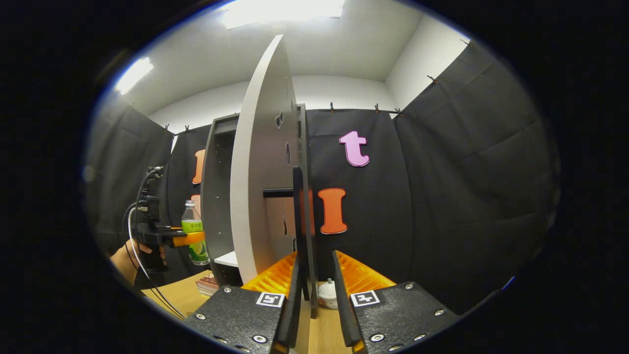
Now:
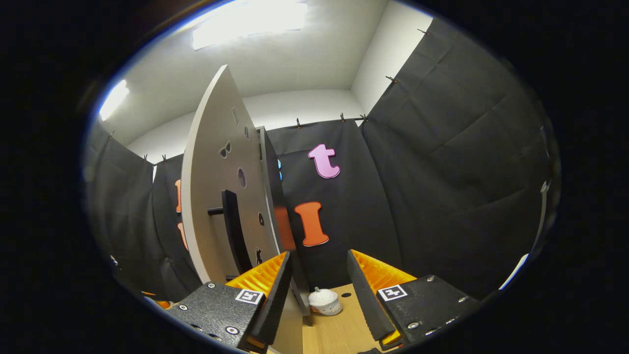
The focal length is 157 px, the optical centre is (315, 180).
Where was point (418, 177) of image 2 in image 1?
[446, 181]
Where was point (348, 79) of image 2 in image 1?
[383, 72]
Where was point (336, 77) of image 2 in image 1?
[373, 68]
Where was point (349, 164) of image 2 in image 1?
[379, 156]
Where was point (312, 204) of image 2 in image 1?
[336, 190]
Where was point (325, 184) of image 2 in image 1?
[352, 172]
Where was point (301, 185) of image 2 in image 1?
[329, 170]
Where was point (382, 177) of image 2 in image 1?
[409, 174]
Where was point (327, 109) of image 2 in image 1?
[360, 98]
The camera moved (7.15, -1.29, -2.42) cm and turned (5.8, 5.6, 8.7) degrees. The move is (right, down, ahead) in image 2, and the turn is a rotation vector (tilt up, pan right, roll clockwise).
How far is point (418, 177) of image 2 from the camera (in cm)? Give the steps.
Match in image 1: (446, 181)
Lens distortion: too large to triangulate
Depth by eye ≈ 71.1 cm
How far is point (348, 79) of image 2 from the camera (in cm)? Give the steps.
Match in image 1: (383, 72)
Lens distortion: too large to triangulate
Depth by eye ≈ 197.7 cm
